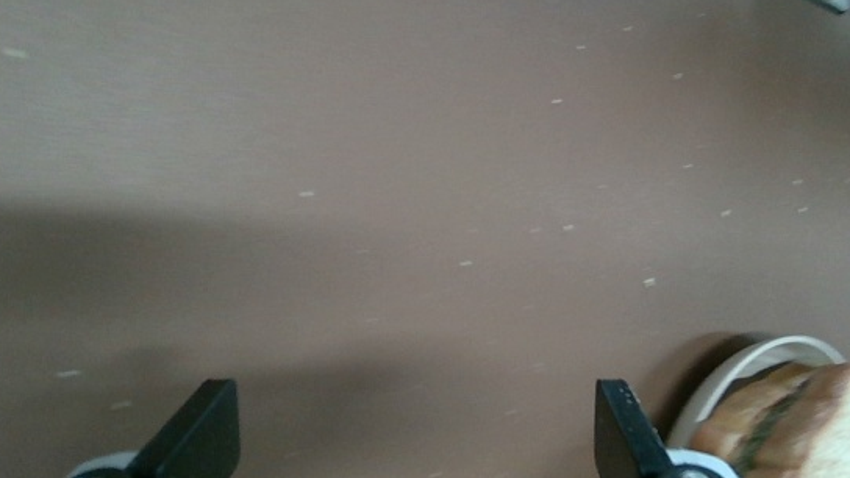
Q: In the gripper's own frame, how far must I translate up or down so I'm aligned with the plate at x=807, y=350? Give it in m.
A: down by 0.066
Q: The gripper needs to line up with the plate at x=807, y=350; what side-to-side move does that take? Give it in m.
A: right by 0.217
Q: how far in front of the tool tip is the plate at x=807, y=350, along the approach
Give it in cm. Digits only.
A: 18.7
